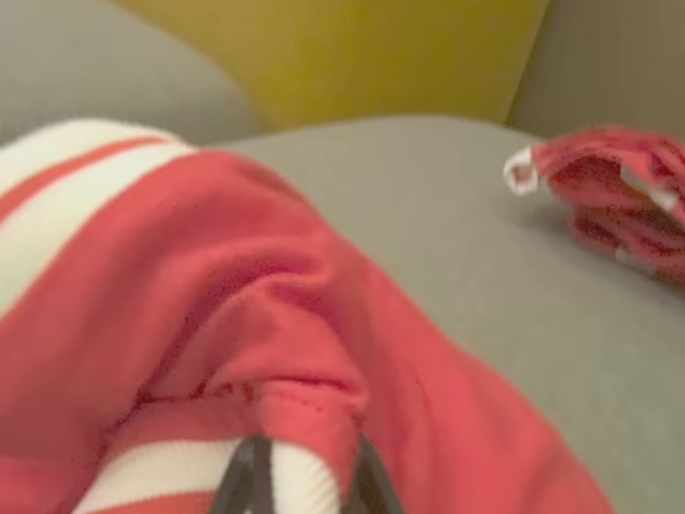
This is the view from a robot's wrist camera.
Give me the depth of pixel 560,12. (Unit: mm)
814mm
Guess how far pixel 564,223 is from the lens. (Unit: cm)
38.5cm
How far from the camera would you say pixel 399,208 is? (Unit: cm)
35.1cm
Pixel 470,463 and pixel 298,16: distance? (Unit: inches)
22.4in
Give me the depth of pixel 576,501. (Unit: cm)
12.0cm
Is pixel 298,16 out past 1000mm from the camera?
No
